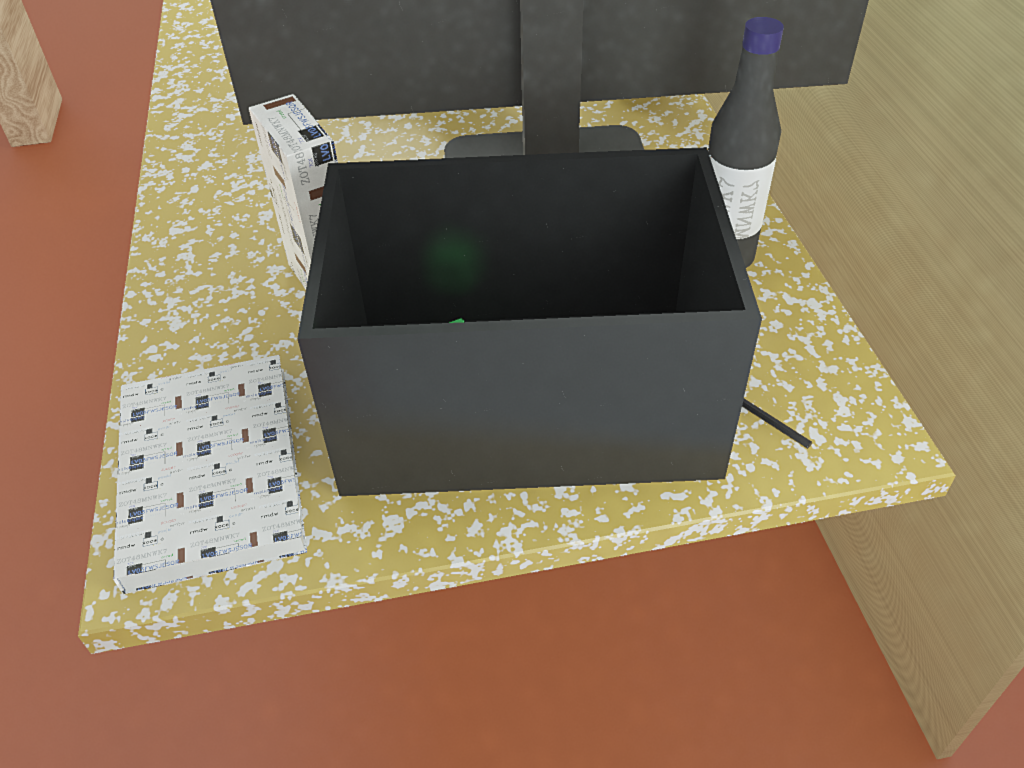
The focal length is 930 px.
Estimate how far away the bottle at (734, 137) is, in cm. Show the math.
True size ~ 5.8 cm
Opposite edges: (710, 132), (777, 146)
Size in pixels = sqrt((777 - 710)**2 + (146 - 132)**2) = 68 px
Depth = focal length * true size / size in pixels = 930 * 5.8 / 68 = 79.3 cm
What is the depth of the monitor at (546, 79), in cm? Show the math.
True size ~ 61.1 cm
Opposite edges: (231, 79), (848, 79)
Size in pixels = 848 - 231 = 617 px
Depth = focal length * true size / size in pixels = 930 * 61.1 / 617 = 92.1 cm
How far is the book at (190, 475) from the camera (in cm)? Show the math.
True size ~ 13.3 cm
Opposite edges: (117, 490), (294, 456)
Size in pixels = sqrt((294 - 117)**2 + (490 - 456)**2) = 180 px
Depth = focal length * true size / size in pixels = 930 * 13.3 / 180 = 68.7 cm
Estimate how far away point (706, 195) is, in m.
0.709
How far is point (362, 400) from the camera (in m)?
0.646
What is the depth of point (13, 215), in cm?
206.8
